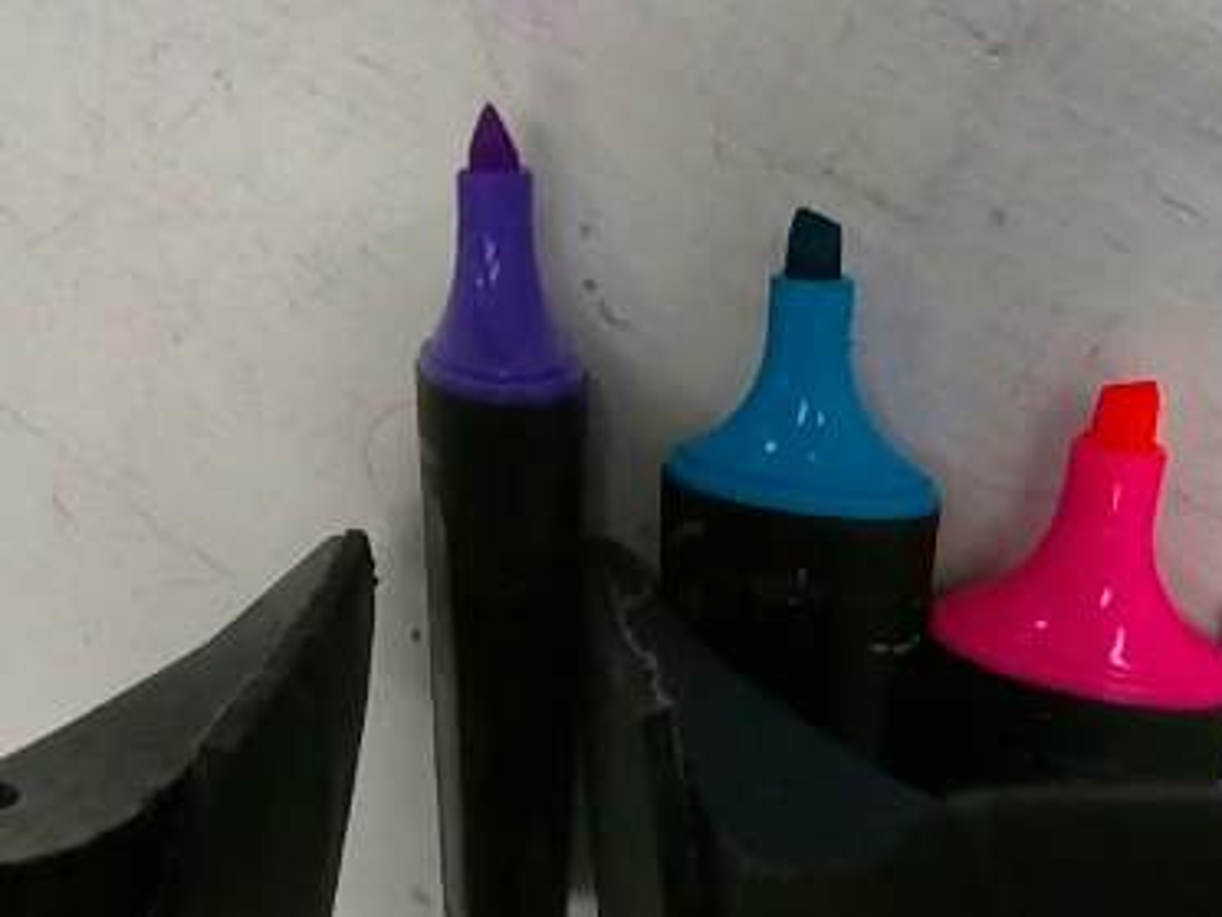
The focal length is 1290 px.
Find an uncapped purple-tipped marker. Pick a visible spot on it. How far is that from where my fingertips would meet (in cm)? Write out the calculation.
Where the fingertips would meet: pixel (471, 573), depth ≈ 14.9 cm
Uncapped purple-tipped marker: pixel (500, 576), depth ≈ 13.4 cm
Ahead = object depth - fingertip depth = 13.4 - 14.9 = -1.5 cm
Right of the fingertips ≈ 0.4 cm
Down from the fingertips ≈ -0.1 cm
Distance = sqrt(ahead^2 + right^2 + down^2) = sqrt((-1.5)^2 + 0.4^2 + (-0.1)^2) = 1.6 cm
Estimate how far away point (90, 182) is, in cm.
17.2
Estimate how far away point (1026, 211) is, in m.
0.121
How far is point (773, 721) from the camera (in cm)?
9.5
